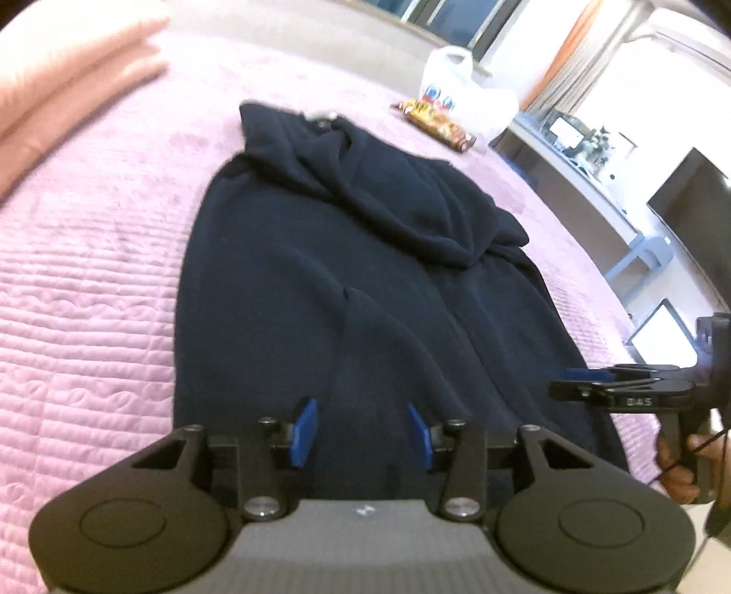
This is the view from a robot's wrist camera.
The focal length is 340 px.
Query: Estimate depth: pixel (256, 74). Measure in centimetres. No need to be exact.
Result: Along the camera's viewing axis, pixel (256, 74) is 66 cm out.
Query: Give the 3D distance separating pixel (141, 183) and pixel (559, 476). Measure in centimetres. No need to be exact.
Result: As the crow flies, pixel (141, 183) to pixel (559, 476) is 37 cm.
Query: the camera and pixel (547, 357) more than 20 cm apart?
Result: Yep.
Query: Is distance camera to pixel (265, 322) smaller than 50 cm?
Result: Yep.
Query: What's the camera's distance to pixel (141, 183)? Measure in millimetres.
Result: The distance from the camera to pixel (141, 183) is 261 mm.
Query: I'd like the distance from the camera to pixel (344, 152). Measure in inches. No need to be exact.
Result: The estimated depth of pixel (344, 152) from the camera is 15 in.
